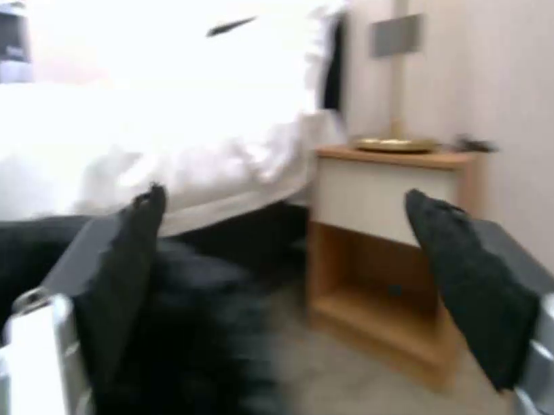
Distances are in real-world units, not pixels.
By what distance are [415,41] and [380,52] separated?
118mm

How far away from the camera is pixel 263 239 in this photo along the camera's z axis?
3.350 feet

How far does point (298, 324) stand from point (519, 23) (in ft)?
3.06

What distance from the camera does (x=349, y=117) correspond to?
1.31 metres

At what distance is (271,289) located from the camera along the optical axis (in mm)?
1290

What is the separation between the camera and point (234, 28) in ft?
4.88

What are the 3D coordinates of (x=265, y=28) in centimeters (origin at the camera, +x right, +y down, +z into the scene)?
(-4.6, -50.8, 123.5)

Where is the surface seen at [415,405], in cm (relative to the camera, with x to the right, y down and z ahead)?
(33.2, 35.9, 81.1)

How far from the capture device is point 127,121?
2.000ft

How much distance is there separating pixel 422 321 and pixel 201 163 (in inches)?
27.96

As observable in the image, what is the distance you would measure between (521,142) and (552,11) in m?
0.27

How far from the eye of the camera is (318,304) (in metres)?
1.06

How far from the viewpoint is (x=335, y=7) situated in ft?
4.07

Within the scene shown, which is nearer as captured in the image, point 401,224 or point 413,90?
point 401,224

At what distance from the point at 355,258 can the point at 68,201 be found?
0.99 metres

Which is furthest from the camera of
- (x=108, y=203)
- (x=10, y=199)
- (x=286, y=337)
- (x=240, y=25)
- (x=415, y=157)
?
(x=240, y=25)

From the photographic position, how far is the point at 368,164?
0.86m

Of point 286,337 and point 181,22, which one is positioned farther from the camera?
point 181,22

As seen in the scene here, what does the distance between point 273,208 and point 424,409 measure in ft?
1.86

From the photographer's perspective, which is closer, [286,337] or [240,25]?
[286,337]

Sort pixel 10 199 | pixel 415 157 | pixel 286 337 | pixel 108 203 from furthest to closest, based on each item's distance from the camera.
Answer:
pixel 286 337, pixel 415 157, pixel 108 203, pixel 10 199

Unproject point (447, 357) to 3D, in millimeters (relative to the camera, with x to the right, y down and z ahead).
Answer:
(438, 292, 872)

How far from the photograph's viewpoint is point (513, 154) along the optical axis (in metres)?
1.01
